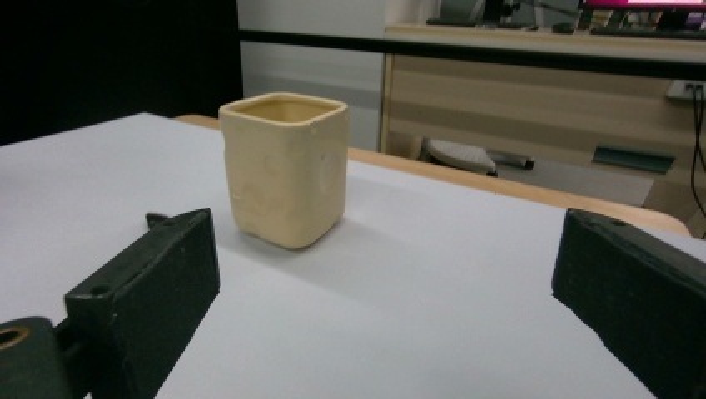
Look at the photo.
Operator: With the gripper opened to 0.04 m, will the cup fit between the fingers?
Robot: no
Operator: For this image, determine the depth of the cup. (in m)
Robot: 0.243
